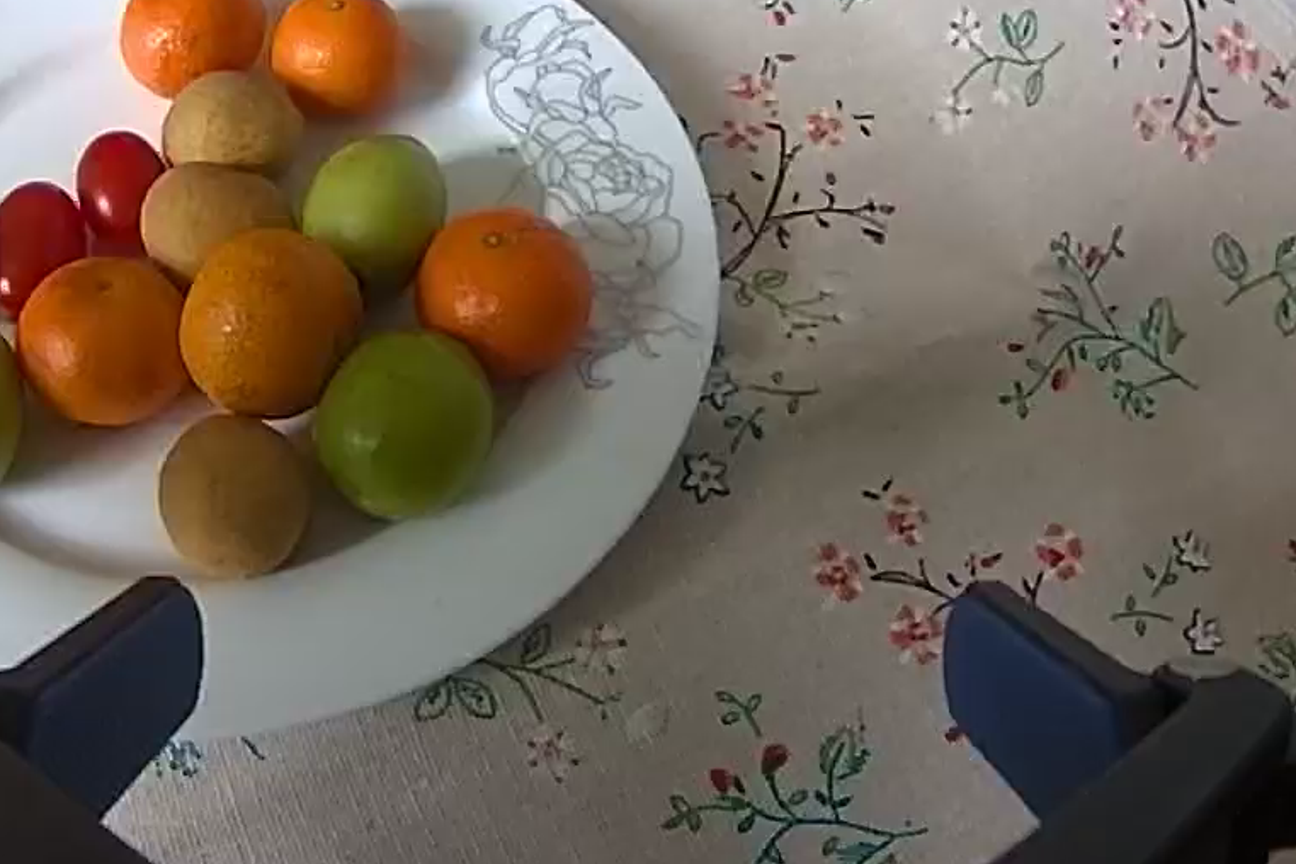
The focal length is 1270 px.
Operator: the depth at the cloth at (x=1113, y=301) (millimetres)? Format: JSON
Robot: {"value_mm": 254}
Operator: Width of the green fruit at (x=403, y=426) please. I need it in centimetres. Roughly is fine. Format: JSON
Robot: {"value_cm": 3}
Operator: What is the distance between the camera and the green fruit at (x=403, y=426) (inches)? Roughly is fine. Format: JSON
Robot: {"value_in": 8}
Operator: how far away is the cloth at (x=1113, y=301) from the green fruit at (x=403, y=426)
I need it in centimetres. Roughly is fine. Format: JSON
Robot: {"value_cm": 15}
